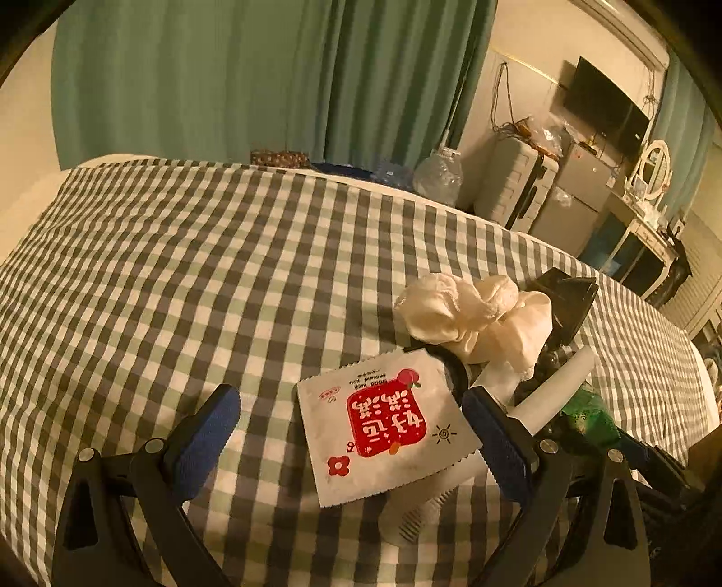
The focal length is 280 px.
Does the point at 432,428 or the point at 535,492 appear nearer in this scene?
the point at 535,492

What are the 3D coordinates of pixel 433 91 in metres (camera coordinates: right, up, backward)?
(0.504, 1.334, -1.292)

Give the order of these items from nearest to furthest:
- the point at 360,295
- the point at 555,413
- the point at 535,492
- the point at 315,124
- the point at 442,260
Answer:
the point at 535,492 → the point at 555,413 → the point at 360,295 → the point at 442,260 → the point at 315,124

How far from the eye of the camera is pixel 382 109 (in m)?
1.45

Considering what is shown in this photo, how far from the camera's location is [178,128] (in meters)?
0.56

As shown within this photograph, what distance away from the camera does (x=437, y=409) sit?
106 millimetres

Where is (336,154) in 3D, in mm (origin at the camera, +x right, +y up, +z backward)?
(-107, 1046, -1710)

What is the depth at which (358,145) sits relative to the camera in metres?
1.66

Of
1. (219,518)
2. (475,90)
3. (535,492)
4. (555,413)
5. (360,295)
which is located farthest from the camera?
(475,90)

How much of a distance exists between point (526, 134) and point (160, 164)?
164.6 cm

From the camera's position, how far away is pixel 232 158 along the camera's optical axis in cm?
92.5

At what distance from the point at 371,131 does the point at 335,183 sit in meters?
1.69

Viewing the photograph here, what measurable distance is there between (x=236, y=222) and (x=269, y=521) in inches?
7.76

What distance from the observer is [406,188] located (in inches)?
51.19

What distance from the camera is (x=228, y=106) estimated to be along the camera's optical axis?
0.73 m

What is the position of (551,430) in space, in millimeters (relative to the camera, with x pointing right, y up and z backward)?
(114, -71, -118)

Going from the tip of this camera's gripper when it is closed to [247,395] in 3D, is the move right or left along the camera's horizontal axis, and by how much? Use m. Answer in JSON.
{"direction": "left", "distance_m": 0.050}

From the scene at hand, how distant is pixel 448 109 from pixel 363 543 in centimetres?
193.2

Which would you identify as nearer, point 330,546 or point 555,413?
point 330,546

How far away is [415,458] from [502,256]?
0.20m

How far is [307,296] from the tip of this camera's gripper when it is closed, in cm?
6.0

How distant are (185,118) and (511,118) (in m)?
1.73

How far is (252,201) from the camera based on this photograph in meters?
0.21

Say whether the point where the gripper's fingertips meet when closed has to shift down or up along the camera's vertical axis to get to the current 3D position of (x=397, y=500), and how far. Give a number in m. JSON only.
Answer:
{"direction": "down", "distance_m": 0.047}

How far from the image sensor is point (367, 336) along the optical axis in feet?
0.50

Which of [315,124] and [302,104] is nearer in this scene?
[302,104]

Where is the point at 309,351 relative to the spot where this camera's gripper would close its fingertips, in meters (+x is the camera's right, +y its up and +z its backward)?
(-0.022, 0.012, -0.012)
